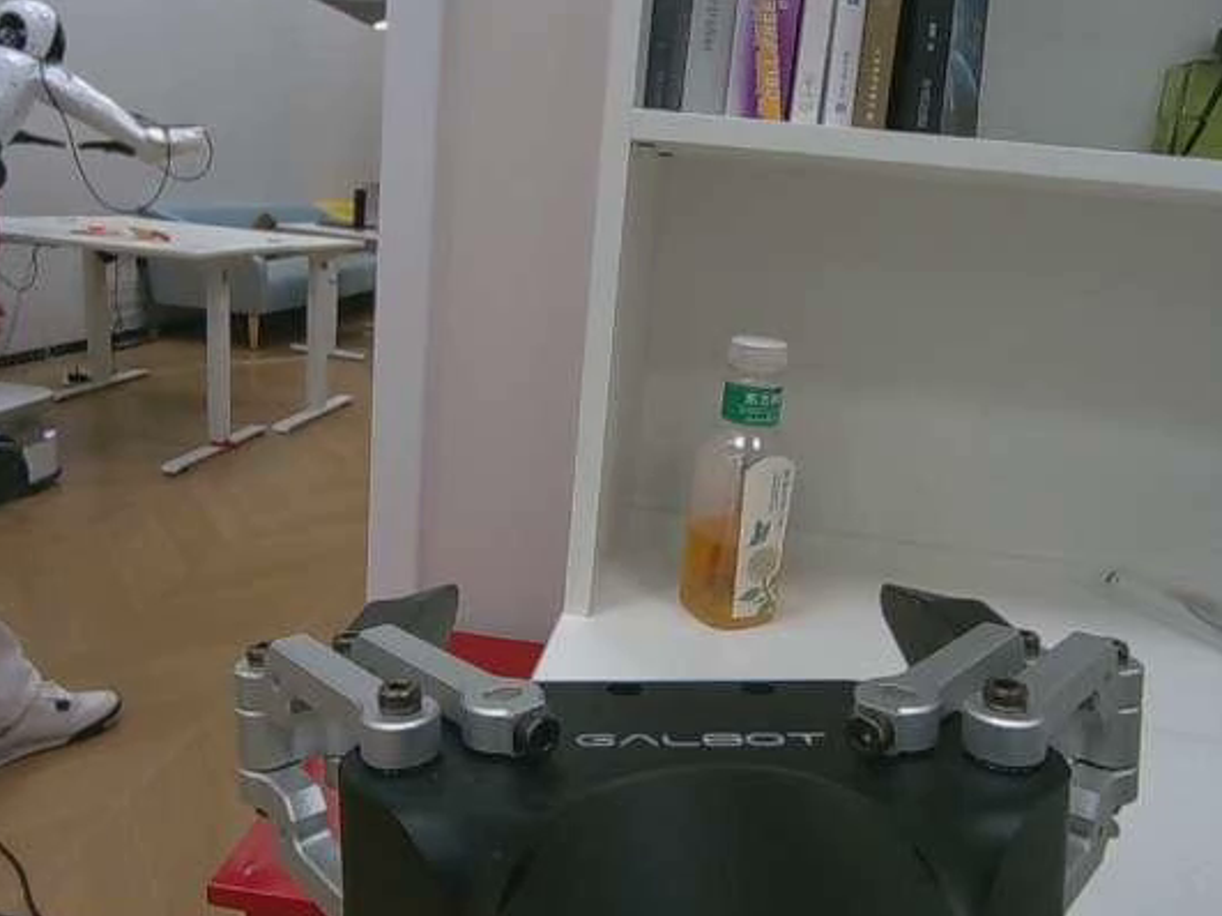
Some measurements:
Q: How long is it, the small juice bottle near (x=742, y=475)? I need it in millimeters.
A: ~203 millimeters.
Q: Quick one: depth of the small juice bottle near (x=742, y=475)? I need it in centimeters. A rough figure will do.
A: ~61 centimeters.
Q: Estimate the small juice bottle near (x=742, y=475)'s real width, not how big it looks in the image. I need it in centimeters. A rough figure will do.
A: ~7 centimeters.
